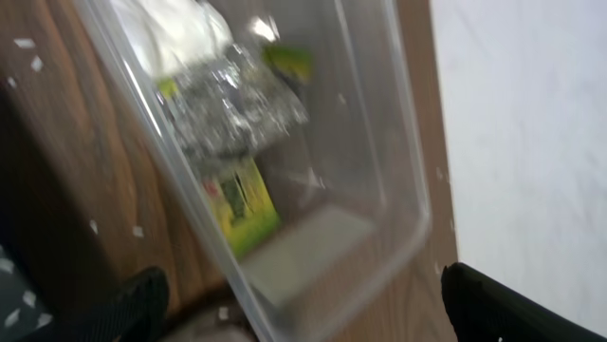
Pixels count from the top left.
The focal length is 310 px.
* **distance camera to the point at (98, 214) (mm):** 178
* **deeper of the point at (199, 101) and the point at (569, 223):** point at (569, 223)
* **which farther the point at (316, 299) or the point at (573, 294):** point at (573, 294)
* **point-to-point distance the point at (441, 23)–the point at (8, 275) (mm):** 413
* **excess range of the point at (441, 23) relative to the point at (8, 275) (mm):** 183
